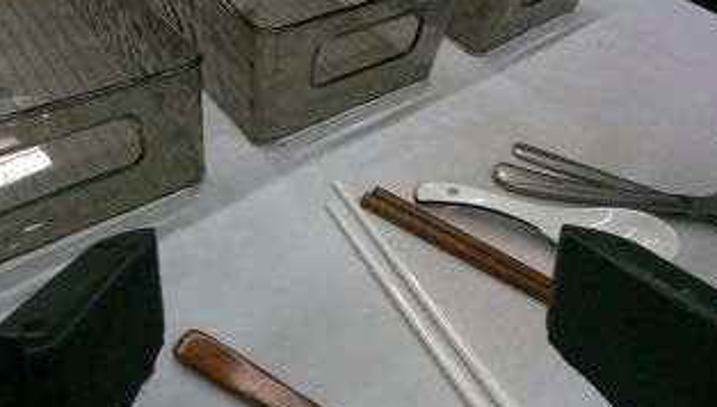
Identify the one closer to the camera: the spot at pixel (311, 165) or the spot at pixel (667, 275).
spot at pixel (667, 275)
What's the range from the camera to the spot at pixel (279, 97) in mm? Leave out the unit.
272
In this photo, does the spot at pixel (521, 8) lie less than 210 mm from the point the shot was taken from? Reply YES or NO.
NO
So how far away from us is the spot at pixel (352, 394) in this picture in mm? Leave out the unit.
207
what's the gap in depth from the spot at pixel (129, 369) to the spot at pixel (190, 291)
Measure in mm. Leave out the unit.
148
